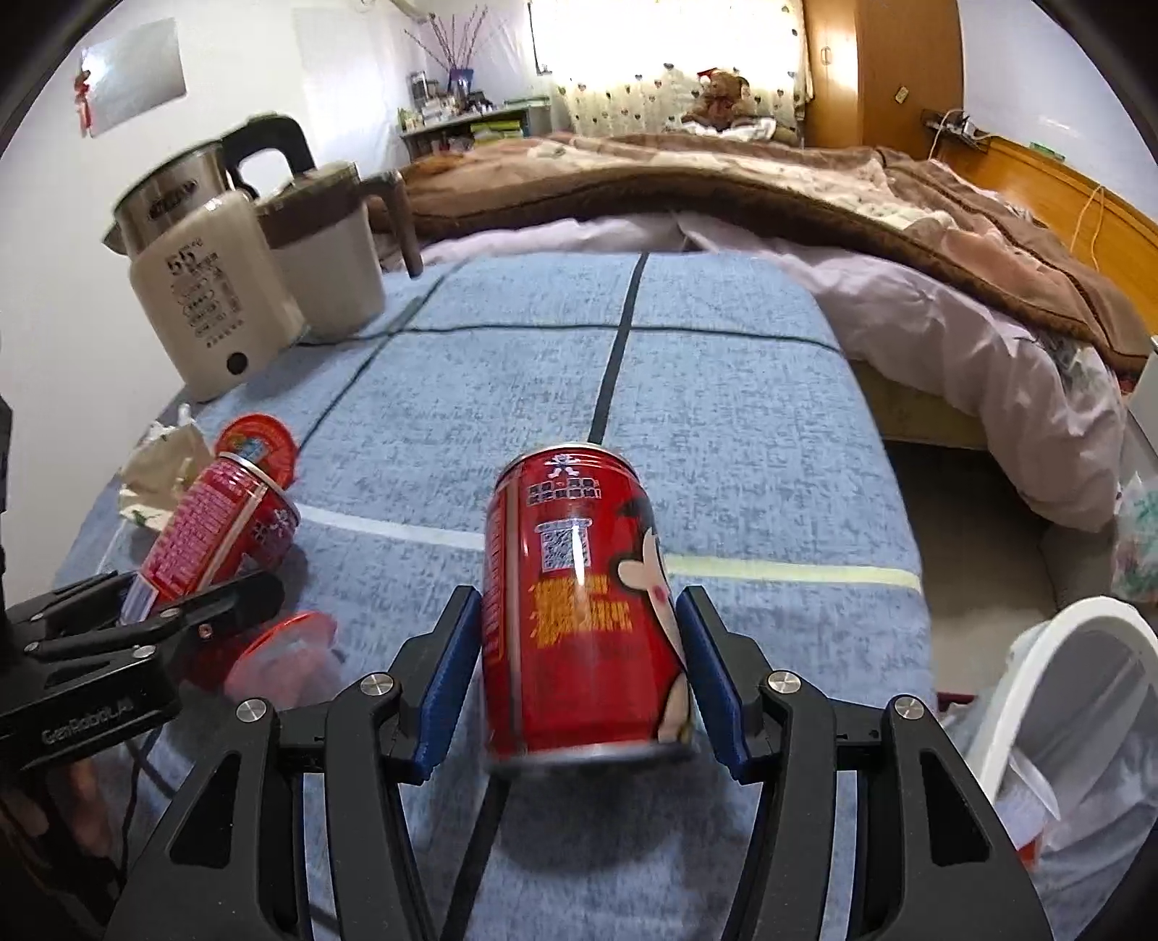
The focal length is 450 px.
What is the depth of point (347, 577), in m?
0.158
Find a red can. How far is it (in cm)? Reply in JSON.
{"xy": [585, 677], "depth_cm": 8.2}
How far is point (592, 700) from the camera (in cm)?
7.9
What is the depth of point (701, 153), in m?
1.153
